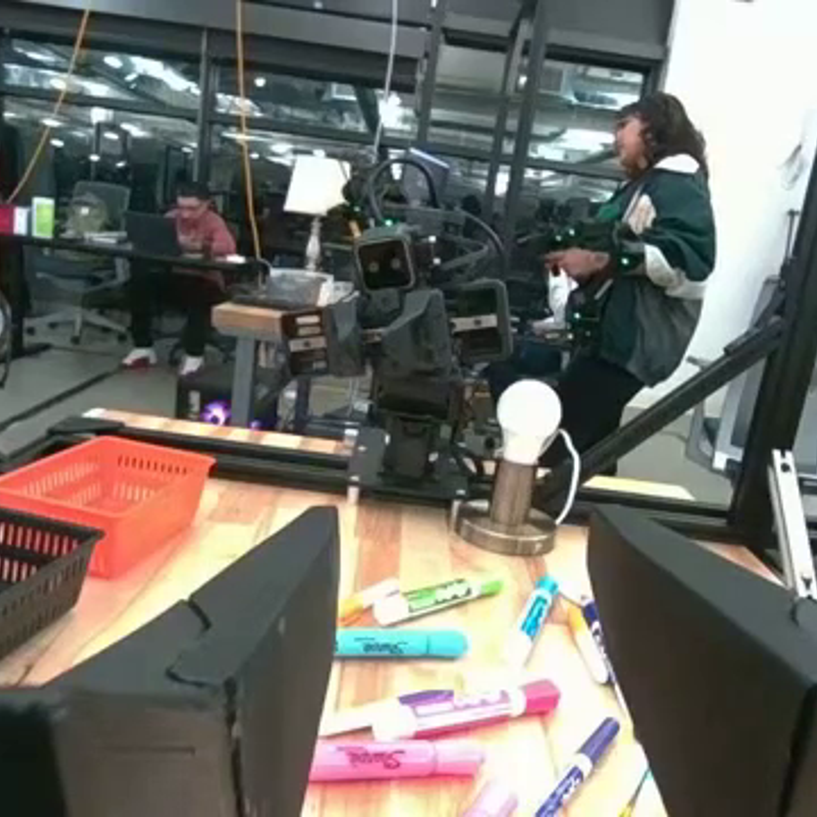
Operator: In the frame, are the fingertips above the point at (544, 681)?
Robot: yes
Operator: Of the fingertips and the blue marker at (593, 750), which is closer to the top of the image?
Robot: the fingertips
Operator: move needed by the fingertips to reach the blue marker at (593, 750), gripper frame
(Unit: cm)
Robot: 9.3 centimeters right, then 25.6 centimeters down, then 22.0 centimeters forward
